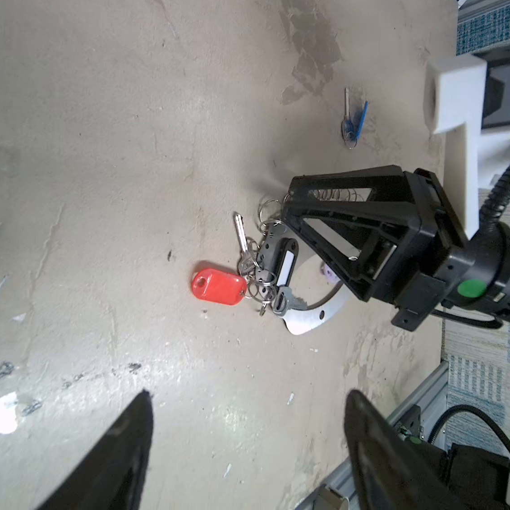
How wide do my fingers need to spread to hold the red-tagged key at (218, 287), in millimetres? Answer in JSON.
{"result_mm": 22}
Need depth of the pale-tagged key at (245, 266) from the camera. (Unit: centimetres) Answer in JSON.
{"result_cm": 23.9}
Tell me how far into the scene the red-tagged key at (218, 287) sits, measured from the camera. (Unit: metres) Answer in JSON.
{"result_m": 0.219}
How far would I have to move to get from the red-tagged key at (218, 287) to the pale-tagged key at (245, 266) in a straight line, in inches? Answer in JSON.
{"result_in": 1.2}
